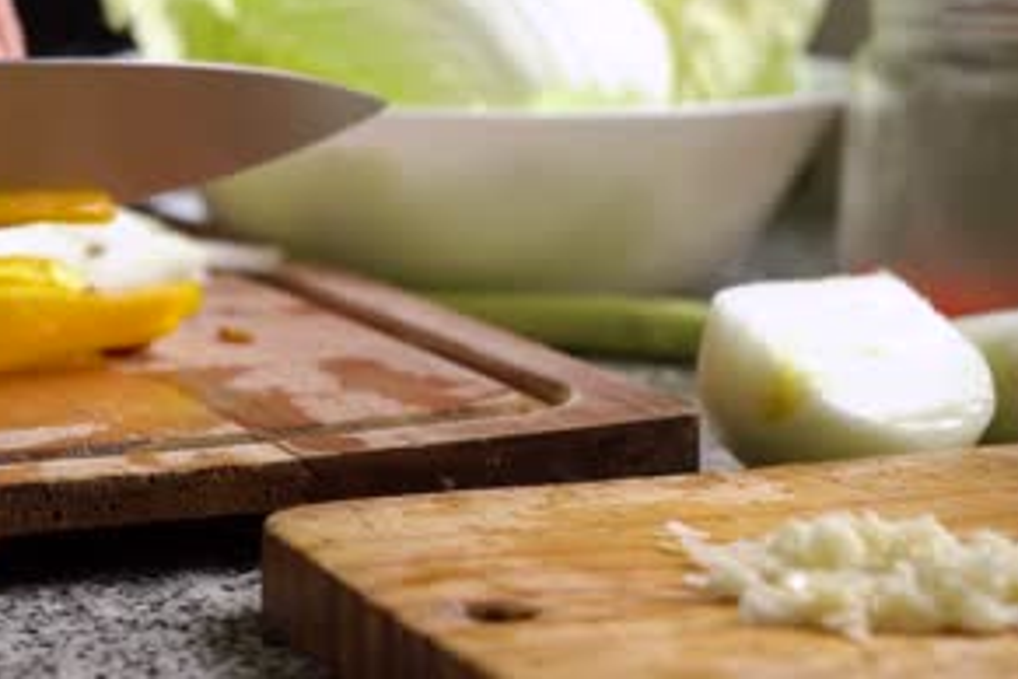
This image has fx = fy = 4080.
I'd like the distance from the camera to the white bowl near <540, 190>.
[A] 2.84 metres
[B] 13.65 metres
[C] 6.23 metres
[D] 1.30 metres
D
